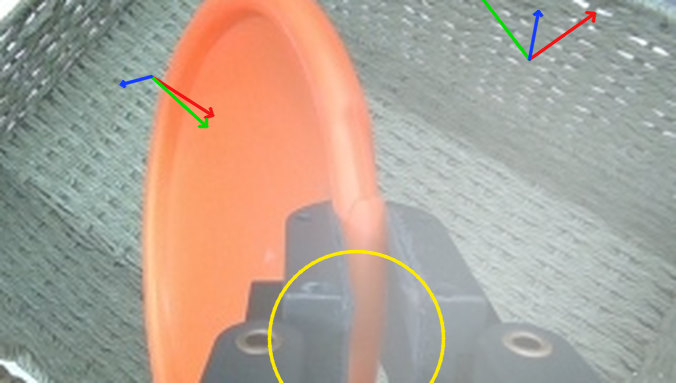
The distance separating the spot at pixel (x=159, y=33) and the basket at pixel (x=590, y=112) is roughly 27 cm.
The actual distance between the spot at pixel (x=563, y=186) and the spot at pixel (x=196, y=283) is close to 21 cm.
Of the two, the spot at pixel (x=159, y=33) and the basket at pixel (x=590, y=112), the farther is the spot at pixel (x=159, y=33).
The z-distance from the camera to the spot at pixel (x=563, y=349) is 7 cm.
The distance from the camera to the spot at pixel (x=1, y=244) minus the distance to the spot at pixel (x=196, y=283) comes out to 11 cm.
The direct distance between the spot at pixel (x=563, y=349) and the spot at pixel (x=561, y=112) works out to 26 cm.
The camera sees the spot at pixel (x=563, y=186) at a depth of 32 cm.
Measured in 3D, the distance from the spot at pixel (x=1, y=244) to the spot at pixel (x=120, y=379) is 11 cm.
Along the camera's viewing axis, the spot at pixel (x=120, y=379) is 30 cm out.
